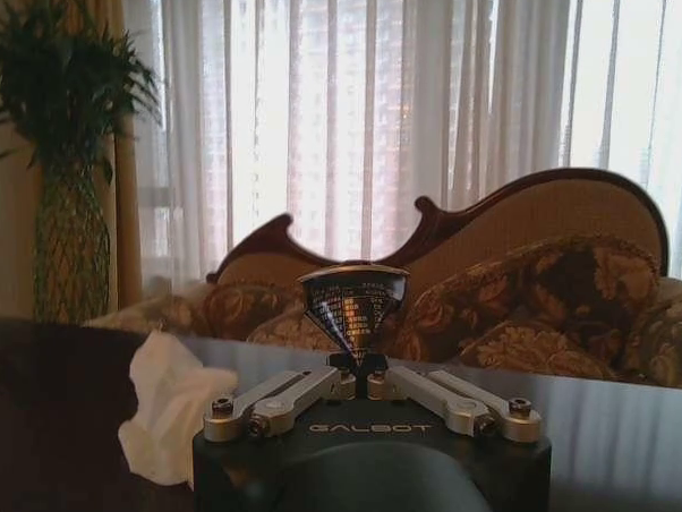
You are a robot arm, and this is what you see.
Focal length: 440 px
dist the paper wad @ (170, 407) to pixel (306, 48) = 7.5 feet
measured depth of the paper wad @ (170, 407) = 0.9 feet
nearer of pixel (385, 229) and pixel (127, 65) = pixel (127, 65)
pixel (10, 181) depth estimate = 7.9 feet
